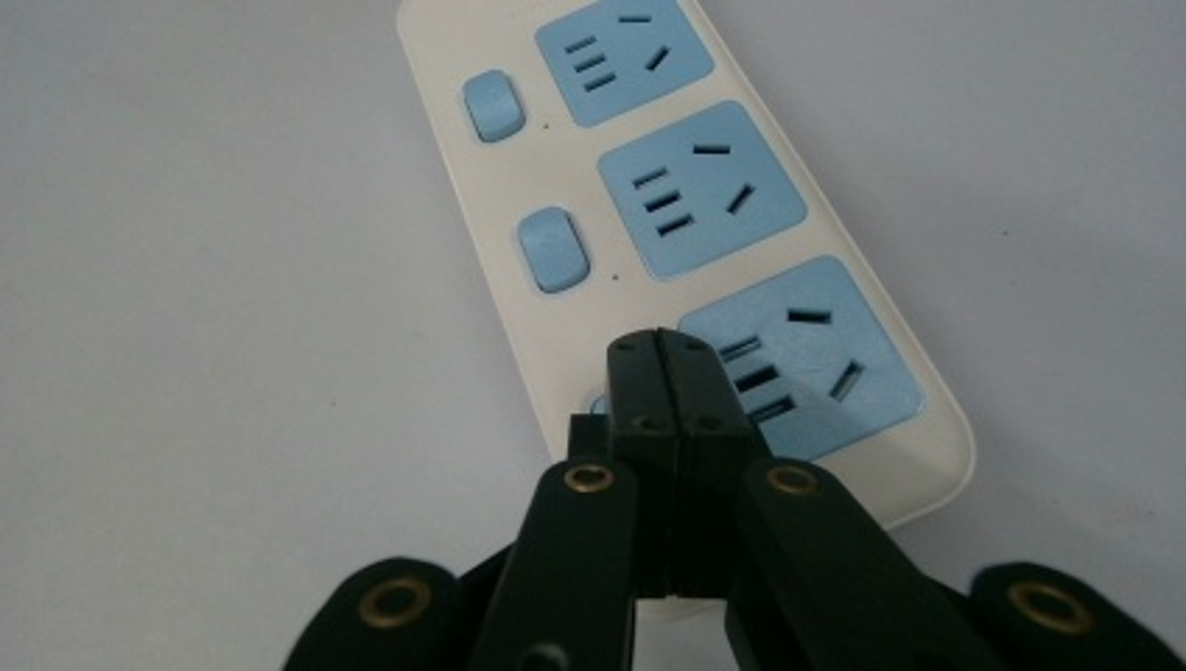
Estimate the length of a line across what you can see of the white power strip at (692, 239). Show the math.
Real size ~ 7.0 cm
Edge pixels: (516, 353), (805, 167)
Apparent size = sqrt((805 - 516)**2 + (353 - 167)**2) = 344 px
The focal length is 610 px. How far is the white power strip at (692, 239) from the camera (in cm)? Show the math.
Distance = focal length * real size / apparent size = 610 * 7.0 / 344 = 12.4 cm
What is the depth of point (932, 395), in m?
0.107
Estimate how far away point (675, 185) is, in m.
0.127
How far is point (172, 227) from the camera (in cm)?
18.4
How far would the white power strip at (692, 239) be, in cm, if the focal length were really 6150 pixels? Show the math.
Distance = focal length * real size / apparent size = 6150 * 7.0 / 344 = 125.1 cm
